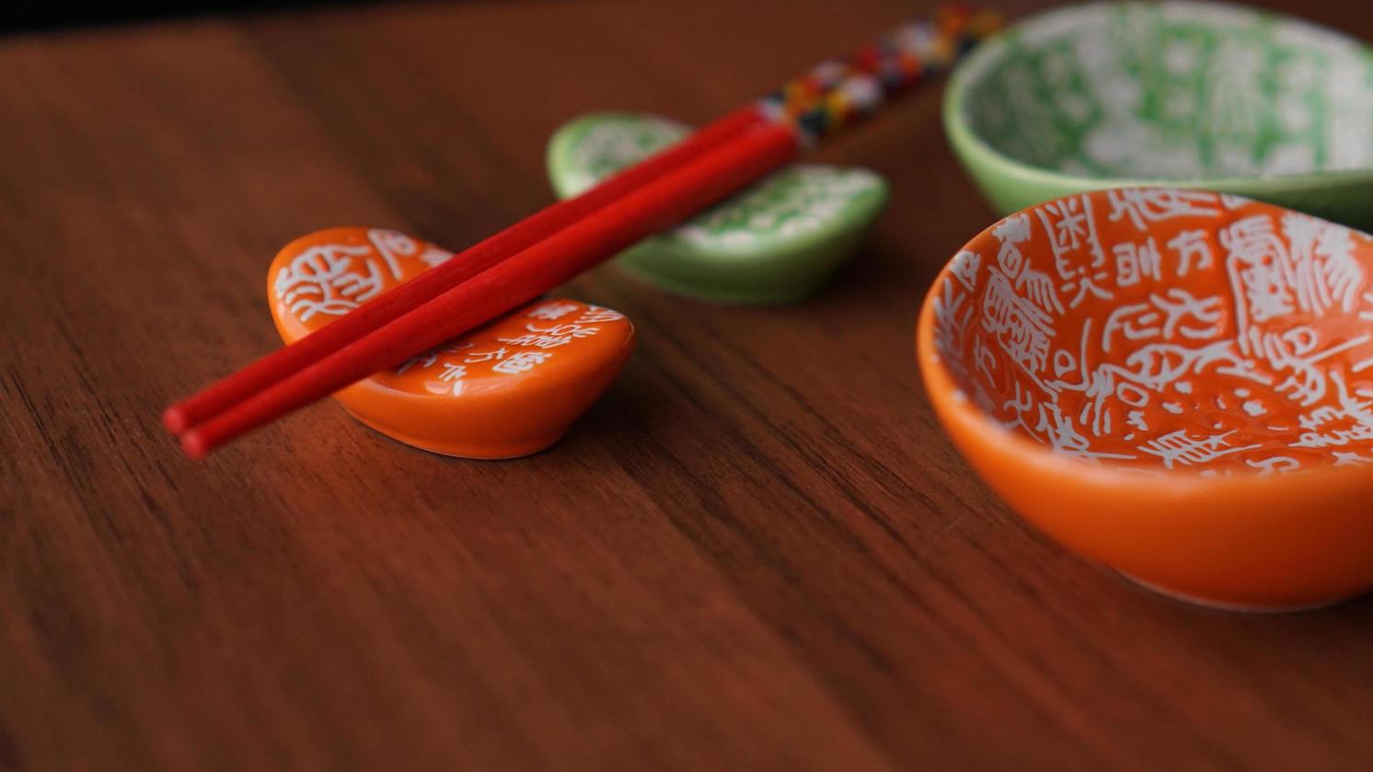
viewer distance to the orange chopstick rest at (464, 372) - 13.1 inches
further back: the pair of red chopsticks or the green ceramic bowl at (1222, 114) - the green ceramic bowl
